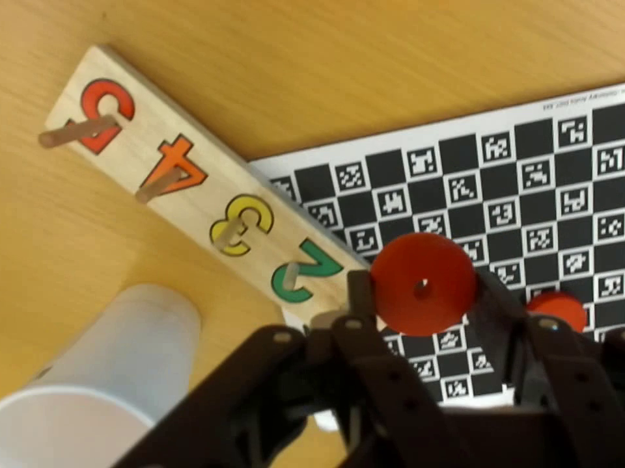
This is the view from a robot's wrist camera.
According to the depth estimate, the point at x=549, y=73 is 24.1 cm from the camera.
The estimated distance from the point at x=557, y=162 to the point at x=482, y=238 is 5.7 cm.
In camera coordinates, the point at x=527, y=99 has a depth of 24.7 cm.
